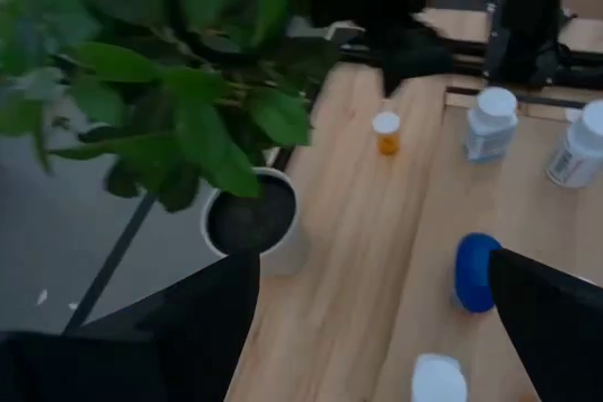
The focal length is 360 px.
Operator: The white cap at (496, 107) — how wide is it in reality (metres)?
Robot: 0.039 metres or so.
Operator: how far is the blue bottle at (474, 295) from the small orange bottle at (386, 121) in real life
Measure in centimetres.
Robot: Around 36.9 centimetres, point to point.
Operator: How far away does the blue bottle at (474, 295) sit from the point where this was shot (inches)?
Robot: Maybe 11.5 inches.
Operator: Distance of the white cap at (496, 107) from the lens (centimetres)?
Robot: Depth: 37.2 centimetres.
